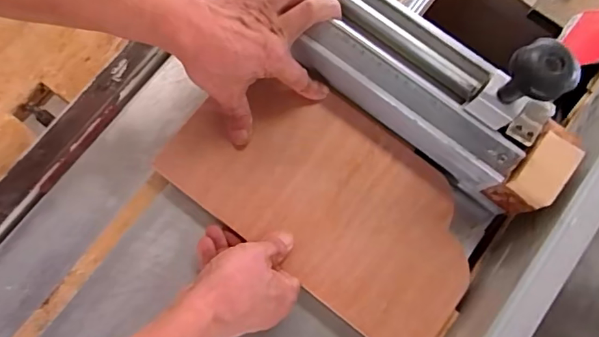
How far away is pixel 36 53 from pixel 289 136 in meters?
0.302

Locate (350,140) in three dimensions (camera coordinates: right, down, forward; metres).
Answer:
(0.050, -0.028, 0.491)

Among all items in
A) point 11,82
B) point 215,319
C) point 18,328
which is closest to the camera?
point 215,319

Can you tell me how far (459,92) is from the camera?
1.558 ft

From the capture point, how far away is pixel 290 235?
0.456 metres

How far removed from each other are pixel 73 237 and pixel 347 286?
0.275 meters

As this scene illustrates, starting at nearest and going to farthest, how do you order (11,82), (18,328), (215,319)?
(215,319)
(18,328)
(11,82)

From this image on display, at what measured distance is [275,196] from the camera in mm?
462

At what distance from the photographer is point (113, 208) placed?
0.451 m

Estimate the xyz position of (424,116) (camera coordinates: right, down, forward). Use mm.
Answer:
(115, -49, 463)

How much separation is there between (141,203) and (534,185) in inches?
14.62

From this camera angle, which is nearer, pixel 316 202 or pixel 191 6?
pixel 191 6

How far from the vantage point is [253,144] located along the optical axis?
1.548ft

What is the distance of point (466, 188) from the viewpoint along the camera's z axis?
1.660 feet

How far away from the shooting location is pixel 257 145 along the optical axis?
1.549 feet

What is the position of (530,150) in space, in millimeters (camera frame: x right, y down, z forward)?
(208, -16, 462)

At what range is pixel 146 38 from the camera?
363 mm

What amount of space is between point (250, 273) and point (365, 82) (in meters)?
0.218

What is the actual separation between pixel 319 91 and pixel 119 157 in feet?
0.720

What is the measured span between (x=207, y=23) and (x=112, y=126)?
0.554 feet

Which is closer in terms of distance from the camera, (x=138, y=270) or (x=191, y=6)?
(x=191, y=6)

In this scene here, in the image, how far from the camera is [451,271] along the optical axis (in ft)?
1.521

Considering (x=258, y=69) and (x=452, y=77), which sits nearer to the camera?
(x=258, y=69)
